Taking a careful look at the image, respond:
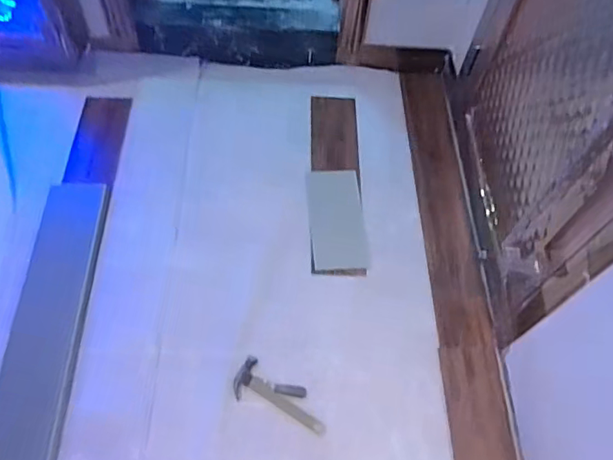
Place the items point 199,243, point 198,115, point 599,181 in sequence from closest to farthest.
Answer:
point 599,181 → point 199,243 → point 198,115

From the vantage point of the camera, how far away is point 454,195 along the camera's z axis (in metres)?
1.753

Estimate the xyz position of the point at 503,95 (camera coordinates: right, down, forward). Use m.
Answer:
(0.604, -0.413, 1.570)

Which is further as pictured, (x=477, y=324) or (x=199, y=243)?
(x=199, y=243)

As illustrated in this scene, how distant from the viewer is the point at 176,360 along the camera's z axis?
1446mm

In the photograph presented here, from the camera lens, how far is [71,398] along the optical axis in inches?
54.09

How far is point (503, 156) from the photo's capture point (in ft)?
5.156

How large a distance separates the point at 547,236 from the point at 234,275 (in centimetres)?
91.5

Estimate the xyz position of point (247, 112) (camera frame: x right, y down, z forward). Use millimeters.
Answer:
(-232, -464, 2016)

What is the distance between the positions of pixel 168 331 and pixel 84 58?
1012 mm

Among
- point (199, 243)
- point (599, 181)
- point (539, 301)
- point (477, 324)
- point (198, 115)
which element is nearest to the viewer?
point (599, 181)

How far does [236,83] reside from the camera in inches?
77.30

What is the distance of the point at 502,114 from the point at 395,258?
55.9cm

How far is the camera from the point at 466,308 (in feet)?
5.041

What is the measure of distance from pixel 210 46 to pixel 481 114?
991mm

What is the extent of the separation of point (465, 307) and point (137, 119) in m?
1.335

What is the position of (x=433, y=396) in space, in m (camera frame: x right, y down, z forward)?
(0.352, 0.461, 1.418)

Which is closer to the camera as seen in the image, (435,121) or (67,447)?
(67,447)

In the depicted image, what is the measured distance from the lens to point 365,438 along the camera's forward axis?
135.8 centimetres

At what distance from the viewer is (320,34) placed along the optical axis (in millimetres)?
1876

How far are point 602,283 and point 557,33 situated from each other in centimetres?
61.3

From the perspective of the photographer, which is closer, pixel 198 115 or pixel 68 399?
pixel 68 399

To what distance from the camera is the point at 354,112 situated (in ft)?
6.233
